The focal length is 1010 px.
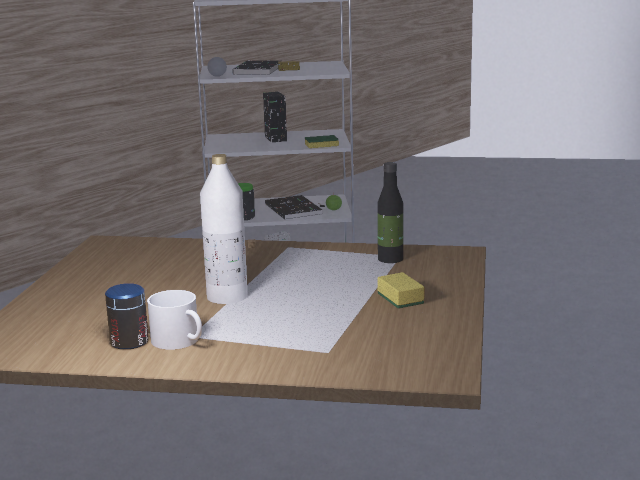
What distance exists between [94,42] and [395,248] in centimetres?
274.8

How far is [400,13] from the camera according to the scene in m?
6.323

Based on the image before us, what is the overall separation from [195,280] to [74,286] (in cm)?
27.0

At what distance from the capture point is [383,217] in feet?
7.599

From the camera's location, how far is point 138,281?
227.7 centimetres

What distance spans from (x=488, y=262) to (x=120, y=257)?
8.515 feet

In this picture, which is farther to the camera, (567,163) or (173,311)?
(567,163)

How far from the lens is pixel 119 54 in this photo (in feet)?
15.561

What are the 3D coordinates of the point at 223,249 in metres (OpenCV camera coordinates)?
(-0.200, 0.020, 2.095)

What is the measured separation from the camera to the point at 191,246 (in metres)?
2.502

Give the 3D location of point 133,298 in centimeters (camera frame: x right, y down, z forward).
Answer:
(-35.1, 11.0, 189.6)

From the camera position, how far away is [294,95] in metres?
5.721

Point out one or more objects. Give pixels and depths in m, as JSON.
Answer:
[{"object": "mug", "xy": [173, 319], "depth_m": 1.901}, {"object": "can", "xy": [127, 316], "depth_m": 1.901}]

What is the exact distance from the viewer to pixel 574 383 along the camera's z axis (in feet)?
11.512

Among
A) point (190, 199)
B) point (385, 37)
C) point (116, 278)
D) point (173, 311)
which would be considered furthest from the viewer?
point (385, 37)

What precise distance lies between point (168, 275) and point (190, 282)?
75mm

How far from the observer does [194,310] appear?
193.1cm

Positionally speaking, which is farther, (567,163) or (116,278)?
(567,163)
